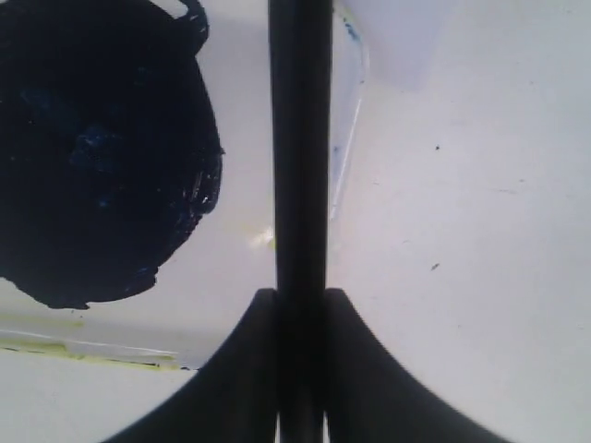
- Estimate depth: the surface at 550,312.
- That's 0.247 m.
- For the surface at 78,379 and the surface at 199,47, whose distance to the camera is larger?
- The surface at 78,379 is farther.
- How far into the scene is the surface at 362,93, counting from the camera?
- Roughly 0.199 m.
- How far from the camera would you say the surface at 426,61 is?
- The depth is 0.197 m.
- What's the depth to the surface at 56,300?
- Its depth is about 0.231 m.
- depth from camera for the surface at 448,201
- Approximately 0.222 m.
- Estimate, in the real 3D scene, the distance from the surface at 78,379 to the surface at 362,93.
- 0.216 m or so.
